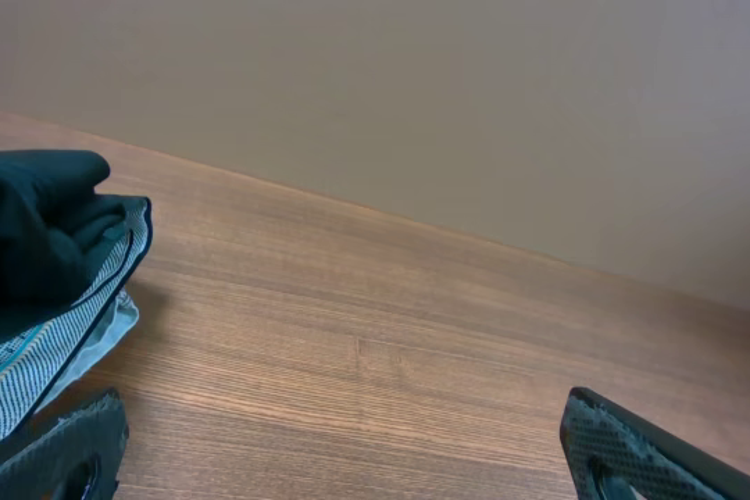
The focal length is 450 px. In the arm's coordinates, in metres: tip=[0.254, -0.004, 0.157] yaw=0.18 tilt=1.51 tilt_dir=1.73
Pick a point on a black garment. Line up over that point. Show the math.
Black garment: at (11, 229)
Where the gripper would land: below the image
Error right in the image ~ -0.126 m
Error up in the image ~ 0.094 m
Image right, in the arm's axes = (cos(yaw), sin(yaw)) = (cos(0.18), sin(0.18)) = (0.984, 0.179)
Image up, in the arm's axes = (-sin(yaw), cos(yaw)) = (-0.179, 0.984)
Move = error right * image right + error up * image up = -0.126 * (0.984, 0.179) + 0.094 * (-0.179, 0.984) = (-0.141, 0.070) m
Target = tip + move = (0.254, -0.004) + (-0.141, 0.070) = (0.113, 0.066) m
Length of the move = sqrt((-0.141)**2 + 0.070**2) = 0.157 m
Lined up before moving (within 0.02 m)? 0.157 >= 0.02, so no
